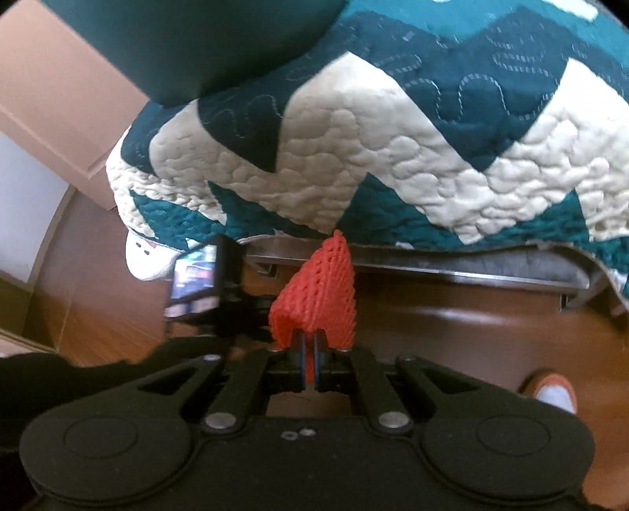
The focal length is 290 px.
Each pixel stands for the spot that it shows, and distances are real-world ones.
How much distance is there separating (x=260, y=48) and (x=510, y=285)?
397 millimetres

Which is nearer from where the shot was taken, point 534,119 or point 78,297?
point 534,119

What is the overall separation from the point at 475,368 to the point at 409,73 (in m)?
0.419

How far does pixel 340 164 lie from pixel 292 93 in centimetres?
5.8

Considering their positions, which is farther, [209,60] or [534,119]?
[209,60]

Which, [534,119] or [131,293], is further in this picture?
[131,293]

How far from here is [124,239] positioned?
0.956 m

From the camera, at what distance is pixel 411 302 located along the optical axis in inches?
18.44

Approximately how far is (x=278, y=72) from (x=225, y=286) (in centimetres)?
18.2

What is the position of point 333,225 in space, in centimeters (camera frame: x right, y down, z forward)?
(2.3, -3.8, 27.4)

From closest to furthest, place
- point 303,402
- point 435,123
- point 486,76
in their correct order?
point 486,76 < point 435,123 < point 303,402

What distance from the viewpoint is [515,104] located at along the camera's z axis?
104 mm

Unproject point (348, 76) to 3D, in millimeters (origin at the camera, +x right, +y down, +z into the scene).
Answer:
(22, -107, 141)

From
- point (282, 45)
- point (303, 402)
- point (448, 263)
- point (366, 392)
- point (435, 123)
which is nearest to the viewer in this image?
point (366, 392)

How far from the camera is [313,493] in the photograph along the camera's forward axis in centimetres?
3.7

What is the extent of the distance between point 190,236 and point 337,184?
25.6 cm

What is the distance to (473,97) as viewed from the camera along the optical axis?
113 millimetres

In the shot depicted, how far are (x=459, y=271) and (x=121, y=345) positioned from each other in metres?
0.894

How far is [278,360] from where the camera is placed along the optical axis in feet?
0.327

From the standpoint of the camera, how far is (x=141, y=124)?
0.826 ft

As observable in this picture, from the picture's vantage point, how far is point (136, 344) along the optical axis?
708mm

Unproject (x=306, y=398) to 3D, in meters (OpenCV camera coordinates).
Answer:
(-0.005, 0.229, 0.470)

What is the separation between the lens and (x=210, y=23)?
142mm
